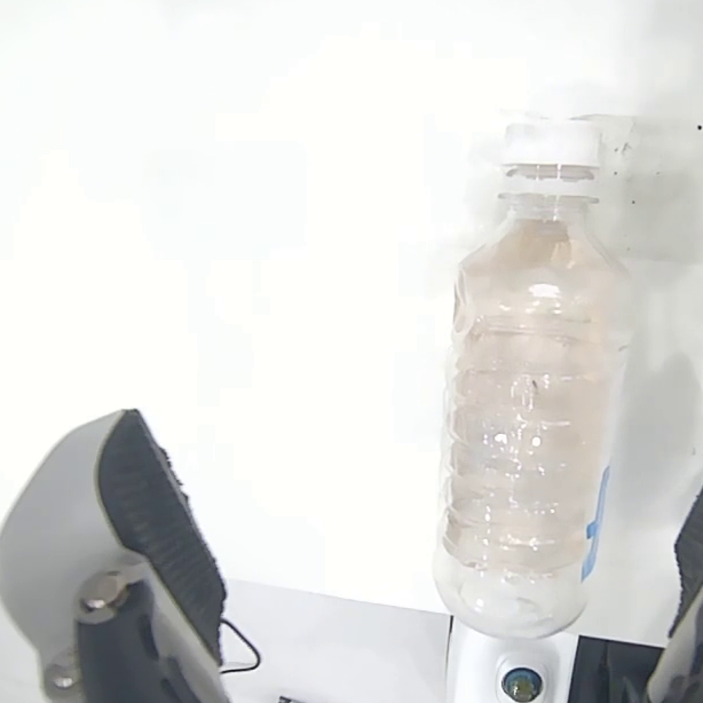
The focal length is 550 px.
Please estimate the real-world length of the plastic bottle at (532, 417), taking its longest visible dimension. 177 millimetres.
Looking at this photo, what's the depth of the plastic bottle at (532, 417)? 181 millimetres.
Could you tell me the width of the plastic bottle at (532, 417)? 61 millimetres.
